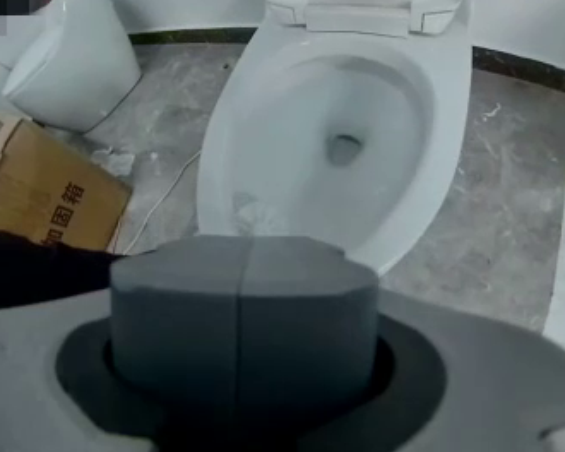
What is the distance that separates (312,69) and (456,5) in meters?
0.274

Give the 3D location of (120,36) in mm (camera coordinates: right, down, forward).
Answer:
(-720, -808, 800)

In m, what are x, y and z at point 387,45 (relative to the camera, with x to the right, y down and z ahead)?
(0.179, -0.273, 0.335)

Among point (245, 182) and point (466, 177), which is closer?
point (245, 182)

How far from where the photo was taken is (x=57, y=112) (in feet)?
2.683

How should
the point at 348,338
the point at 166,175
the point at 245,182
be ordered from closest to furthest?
the point at 348,338, the point at 245,182, the point at 166,175

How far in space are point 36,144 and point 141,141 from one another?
0.467m

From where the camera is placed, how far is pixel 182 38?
3.327 ft

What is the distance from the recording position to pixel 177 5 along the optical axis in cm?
81.8

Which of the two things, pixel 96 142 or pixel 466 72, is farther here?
pixel 96 142

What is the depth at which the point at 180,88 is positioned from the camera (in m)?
0.956

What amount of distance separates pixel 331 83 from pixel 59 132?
4.879 feet

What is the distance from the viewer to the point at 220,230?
1.030 feet

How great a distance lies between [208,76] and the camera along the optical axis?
945mm

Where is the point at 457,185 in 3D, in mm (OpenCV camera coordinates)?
(466, -82, 632)

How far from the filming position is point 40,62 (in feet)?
1.985

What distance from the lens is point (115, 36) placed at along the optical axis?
77.3cm

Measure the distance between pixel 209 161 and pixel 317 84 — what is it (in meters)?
0.300

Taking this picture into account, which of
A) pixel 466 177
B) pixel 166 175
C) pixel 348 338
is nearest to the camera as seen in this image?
pixel 348 338

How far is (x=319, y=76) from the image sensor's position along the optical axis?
46.1cm

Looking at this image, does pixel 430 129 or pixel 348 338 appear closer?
pixel 348 338

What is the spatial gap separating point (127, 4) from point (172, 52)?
0.361 metres

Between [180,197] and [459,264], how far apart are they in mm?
807
